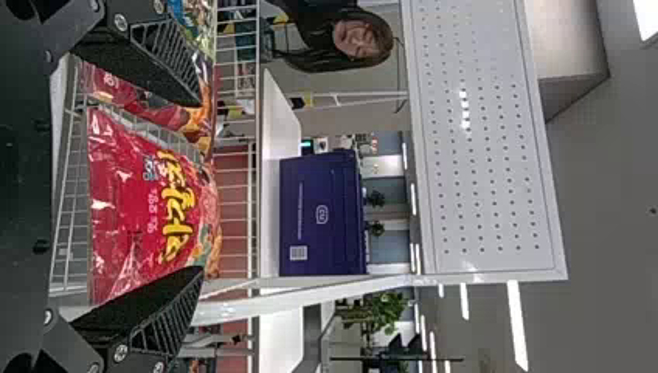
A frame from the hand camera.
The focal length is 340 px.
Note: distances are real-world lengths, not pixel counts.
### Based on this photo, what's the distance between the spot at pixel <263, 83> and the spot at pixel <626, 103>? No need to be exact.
about 7 feet

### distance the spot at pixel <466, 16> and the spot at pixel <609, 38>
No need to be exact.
about 7 feet

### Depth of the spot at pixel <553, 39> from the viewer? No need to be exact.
about 7 feet

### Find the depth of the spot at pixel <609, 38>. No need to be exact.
about 7 feet

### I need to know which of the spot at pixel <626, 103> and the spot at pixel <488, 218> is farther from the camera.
the spot at pixel <626, 103>

